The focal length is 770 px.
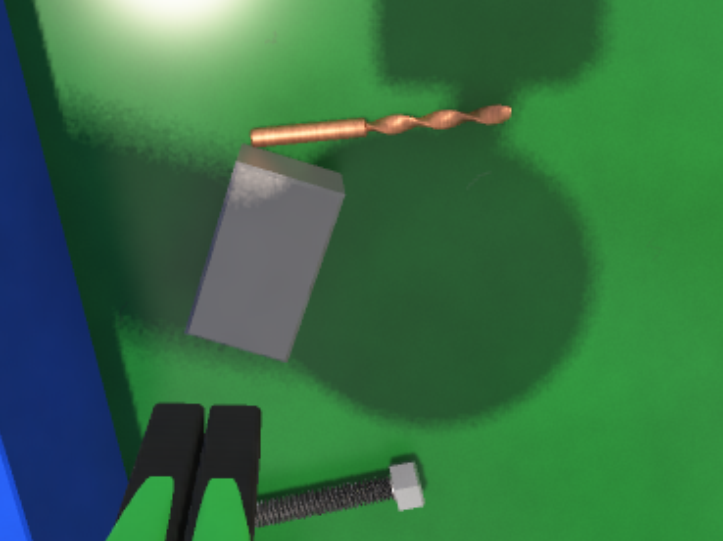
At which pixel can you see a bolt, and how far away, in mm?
[345,496], 238 mm

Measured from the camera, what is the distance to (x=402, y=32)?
197 millimetres

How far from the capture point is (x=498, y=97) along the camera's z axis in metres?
0.206

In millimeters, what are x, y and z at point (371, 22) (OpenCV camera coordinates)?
(3, -64, 196)

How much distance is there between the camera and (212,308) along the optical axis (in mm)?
197

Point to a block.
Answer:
(265, 253)

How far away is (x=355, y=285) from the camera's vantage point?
0.222 metres

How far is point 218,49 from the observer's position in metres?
0.195

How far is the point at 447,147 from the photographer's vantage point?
0.688 ft

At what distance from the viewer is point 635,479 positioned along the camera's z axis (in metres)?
0.252

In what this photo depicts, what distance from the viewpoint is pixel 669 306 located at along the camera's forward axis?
9.12 inches

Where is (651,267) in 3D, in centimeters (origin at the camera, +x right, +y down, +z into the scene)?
(8.1, -0.2, 22.7)
